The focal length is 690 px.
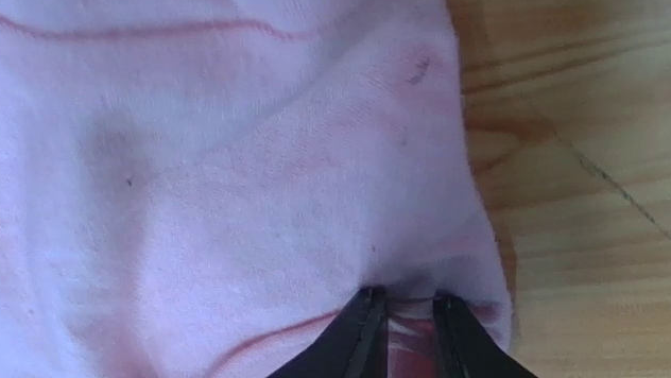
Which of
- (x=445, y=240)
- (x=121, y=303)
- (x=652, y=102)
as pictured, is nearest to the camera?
(x=652, y=102)

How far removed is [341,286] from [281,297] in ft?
0.05

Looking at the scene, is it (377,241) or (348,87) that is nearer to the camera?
(348,87)

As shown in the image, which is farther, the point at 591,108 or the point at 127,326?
the point at 127,326

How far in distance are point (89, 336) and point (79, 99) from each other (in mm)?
72

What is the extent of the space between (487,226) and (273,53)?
0.165 feet

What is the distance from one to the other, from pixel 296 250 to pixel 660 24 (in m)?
0.08

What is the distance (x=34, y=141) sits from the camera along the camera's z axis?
13.5cm

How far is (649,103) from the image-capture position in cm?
10.3

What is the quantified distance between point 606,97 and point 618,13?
0.047 feet

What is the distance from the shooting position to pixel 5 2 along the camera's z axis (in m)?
0.12

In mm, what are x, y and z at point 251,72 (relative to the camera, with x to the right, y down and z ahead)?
(-13, -19, 115)

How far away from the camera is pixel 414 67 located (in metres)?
0.11

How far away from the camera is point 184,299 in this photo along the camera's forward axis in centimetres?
16.0

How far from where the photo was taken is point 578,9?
0.10 meters

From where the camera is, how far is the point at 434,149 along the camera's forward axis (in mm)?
116

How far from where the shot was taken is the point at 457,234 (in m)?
0.13

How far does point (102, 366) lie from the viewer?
18.0 centimetres

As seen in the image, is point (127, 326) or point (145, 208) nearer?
point (145, 208)

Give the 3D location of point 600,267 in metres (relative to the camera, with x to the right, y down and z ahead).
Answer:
(0.052, 0.015, 0.130)

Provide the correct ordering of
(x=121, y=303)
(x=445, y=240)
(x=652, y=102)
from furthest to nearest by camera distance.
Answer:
(x=121, y=303) > (x=445, y=240) > (x=652, y=102)

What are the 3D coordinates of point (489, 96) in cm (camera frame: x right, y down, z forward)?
(2.5, -1.5, 10.9)
